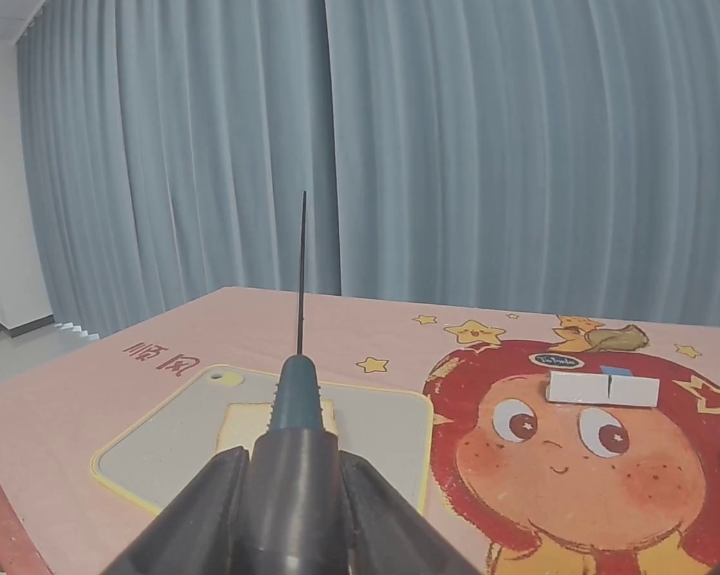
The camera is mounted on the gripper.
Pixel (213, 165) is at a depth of 1.251 metres.
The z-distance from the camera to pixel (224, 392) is 0.320 metres.
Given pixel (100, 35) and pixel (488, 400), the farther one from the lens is pixel (100, 35).
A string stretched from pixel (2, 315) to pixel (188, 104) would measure 2.900 metres.
